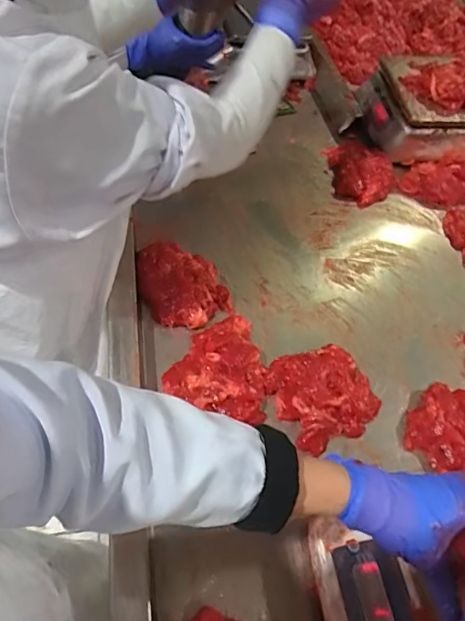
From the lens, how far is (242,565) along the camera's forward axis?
543mm

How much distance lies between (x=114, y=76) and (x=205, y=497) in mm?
355

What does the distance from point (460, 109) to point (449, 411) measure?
58.2 cm

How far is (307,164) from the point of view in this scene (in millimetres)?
922

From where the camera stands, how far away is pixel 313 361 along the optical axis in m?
0.650

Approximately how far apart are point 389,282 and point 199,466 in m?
0.550

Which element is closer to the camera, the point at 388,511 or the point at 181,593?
the point at 388,511

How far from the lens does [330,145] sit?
0.961 meters

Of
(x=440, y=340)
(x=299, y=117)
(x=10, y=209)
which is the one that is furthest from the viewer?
(x=299, y=117)

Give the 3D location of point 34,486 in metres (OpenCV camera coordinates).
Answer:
(-0.119, 0.104, 0.284)

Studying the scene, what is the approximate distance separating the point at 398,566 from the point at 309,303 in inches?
14.75

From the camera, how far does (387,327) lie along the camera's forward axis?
74.4 centimetres

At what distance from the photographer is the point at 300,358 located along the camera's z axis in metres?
0.656

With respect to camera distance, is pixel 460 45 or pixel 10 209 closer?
pixel 10 209

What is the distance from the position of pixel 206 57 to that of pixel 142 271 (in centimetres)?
47.2

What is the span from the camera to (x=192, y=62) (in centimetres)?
85.7

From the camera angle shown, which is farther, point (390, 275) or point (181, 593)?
point (390, 275)

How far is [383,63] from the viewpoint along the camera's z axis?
957mm

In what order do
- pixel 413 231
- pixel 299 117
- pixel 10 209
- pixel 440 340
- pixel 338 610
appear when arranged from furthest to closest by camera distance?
pixel 299 117
pixel 413 231
pixel 440 340
pixel 338 610
pixel 10 209

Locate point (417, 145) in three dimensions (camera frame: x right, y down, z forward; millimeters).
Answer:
(364, -325, 906)

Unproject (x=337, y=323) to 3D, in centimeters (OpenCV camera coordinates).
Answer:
(16.3, 1.9, 73.6)

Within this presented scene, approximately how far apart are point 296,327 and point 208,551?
32.5 cm

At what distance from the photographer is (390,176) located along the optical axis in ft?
2.947
